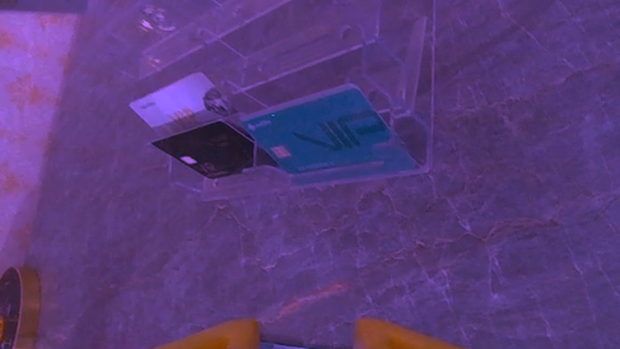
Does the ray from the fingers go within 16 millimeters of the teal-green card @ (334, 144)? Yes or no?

no

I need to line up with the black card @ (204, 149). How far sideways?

68 millimeters left

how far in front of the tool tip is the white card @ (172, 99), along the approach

227 millimeters

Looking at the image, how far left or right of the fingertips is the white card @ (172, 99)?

85 millimeters left

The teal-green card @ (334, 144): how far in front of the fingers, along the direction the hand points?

163 millimeters

